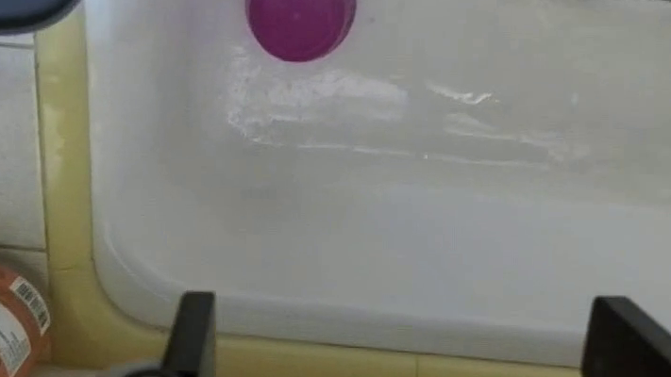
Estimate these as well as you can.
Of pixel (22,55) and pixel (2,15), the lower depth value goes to pixel (2,15).
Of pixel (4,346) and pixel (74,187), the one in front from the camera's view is pixel (4,346).
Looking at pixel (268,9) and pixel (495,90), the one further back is pixel (495,90).
